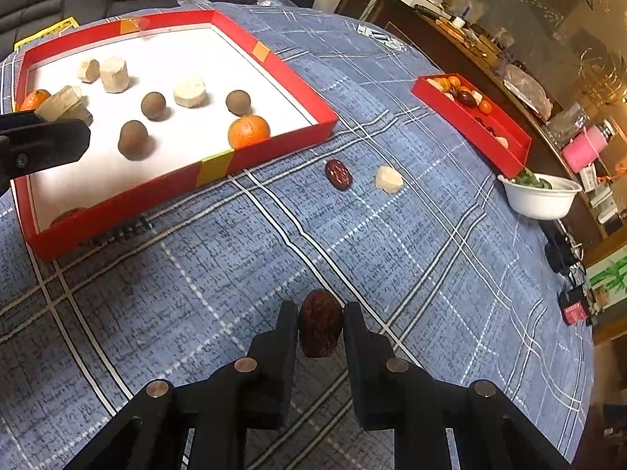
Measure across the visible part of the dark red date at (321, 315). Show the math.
Real size ≈ 3.1 cm
Opposite edges: (321, 288), (321, 358)
Apparent size = 358 − 288 = 70 px
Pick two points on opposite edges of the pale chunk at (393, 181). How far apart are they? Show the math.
Real size ≈ 3.0 cm
Opposite edges: (376, 173), (404, 187)
Apparent size = √((404 − 376)² + (187 − 173)²) = 31 px
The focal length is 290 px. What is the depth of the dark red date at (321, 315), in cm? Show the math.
Distance = focal length × real size ÷ apparent size = 290 × 3.1 ÷ 70 = 12.8 cm
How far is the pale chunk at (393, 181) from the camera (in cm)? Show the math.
Distance = focal length × real size ÷ apparent size = 290 × 3.0 ÷ 31 = 28.1 cm
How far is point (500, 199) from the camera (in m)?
0.39
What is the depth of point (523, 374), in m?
0.23
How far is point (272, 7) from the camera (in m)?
0.40
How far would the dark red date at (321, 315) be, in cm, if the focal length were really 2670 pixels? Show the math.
Distance = focal length × real size ÷ apparent size = 2670 × 3.1 ÷ 70 = 118.2 cm
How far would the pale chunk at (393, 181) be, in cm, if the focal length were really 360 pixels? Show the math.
Distance = focal length × real size ÷ apparent size = 360 × 3.0 ÷ 31 = 34.8 cm
